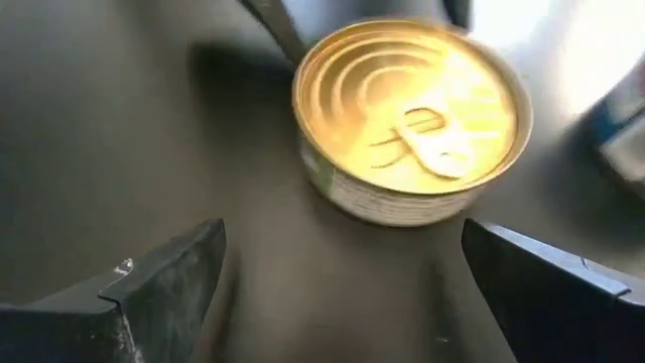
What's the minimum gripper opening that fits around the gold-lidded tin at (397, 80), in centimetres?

Around 8.6 centimetres

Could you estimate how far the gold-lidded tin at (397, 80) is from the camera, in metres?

Around 0.133 metres

